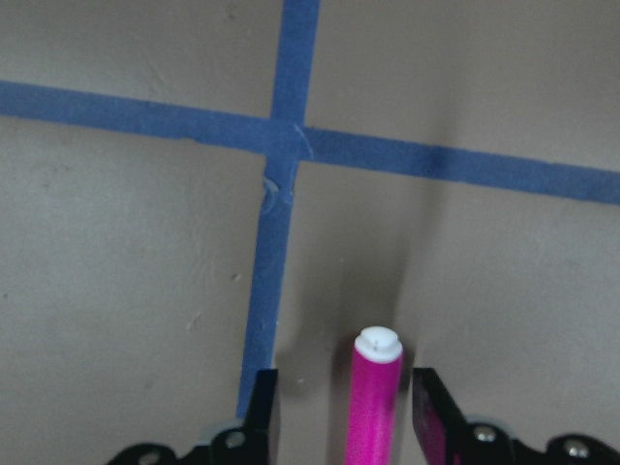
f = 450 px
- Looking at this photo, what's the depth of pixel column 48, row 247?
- 14.2 centimetres
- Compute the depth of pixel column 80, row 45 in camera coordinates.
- 12.4 centimetres
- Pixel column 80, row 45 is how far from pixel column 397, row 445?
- 16.5 centimetres
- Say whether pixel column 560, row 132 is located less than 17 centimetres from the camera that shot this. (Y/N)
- Y
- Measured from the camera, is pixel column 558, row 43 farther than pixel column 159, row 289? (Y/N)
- N
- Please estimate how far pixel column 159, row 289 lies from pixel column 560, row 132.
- 13.1 centimetres
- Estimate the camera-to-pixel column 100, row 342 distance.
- 15.2 centimetres
